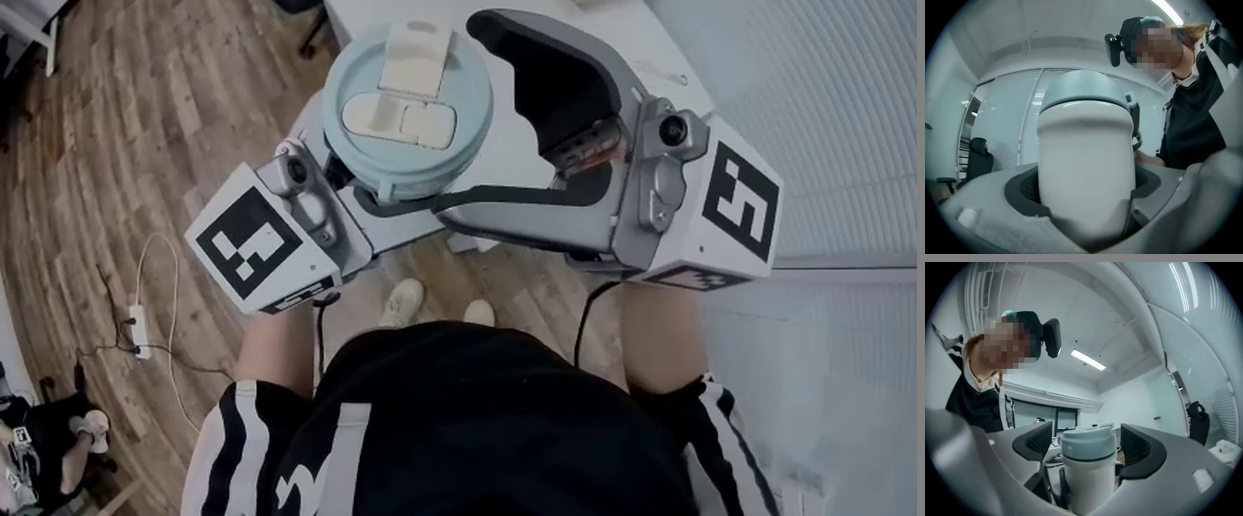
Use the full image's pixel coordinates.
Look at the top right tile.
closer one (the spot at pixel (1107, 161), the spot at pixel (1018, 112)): the spot at pixel (1107, 161)
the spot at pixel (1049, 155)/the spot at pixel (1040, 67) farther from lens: the spot at pixel (1040, 67)
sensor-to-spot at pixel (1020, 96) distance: 77 cm
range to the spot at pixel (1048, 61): 104 cm
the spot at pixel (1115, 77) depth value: 119 cm
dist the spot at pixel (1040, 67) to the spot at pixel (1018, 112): 85 cm
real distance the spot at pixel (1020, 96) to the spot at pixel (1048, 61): 86 cm
